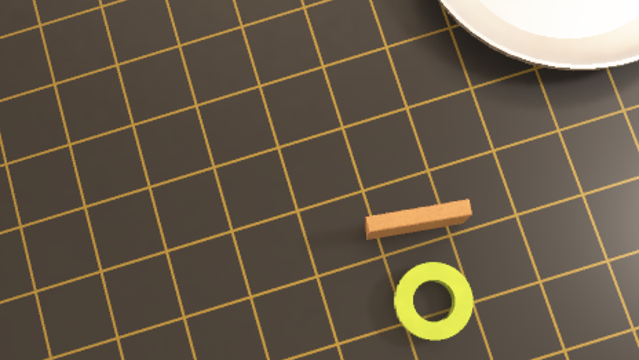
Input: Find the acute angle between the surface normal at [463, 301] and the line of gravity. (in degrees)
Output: 1°
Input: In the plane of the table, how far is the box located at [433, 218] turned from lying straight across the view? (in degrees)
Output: 9°
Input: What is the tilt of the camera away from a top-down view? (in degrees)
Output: 13°
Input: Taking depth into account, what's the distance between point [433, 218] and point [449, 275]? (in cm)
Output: 4.9 centimeters
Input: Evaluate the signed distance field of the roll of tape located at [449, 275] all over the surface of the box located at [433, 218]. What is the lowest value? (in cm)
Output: 2.7 centimeters
